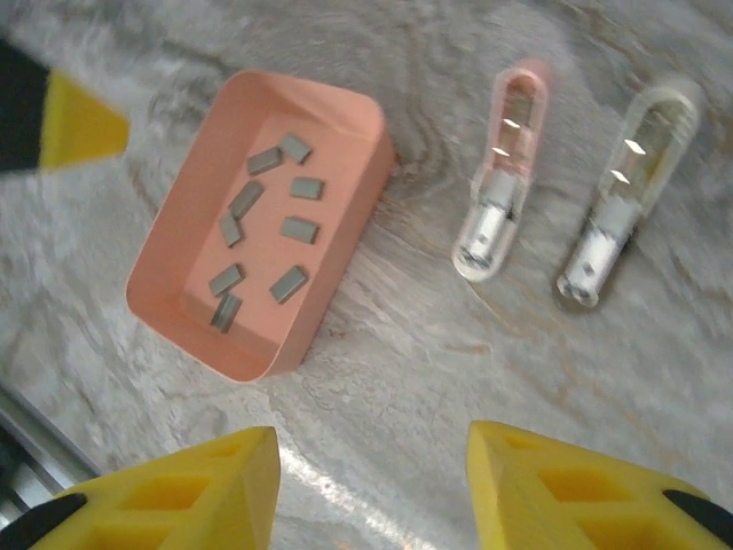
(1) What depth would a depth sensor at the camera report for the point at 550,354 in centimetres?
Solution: 23.4 cm
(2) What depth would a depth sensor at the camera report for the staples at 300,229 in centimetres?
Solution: 30.1 cm
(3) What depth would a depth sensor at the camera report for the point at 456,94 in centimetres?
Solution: 28.7 cm
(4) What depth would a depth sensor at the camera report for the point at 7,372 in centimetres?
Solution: 38.7 cm
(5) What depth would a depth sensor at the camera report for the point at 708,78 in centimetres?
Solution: 23.5 cm
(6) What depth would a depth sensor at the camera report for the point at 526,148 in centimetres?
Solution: 22.4 cm
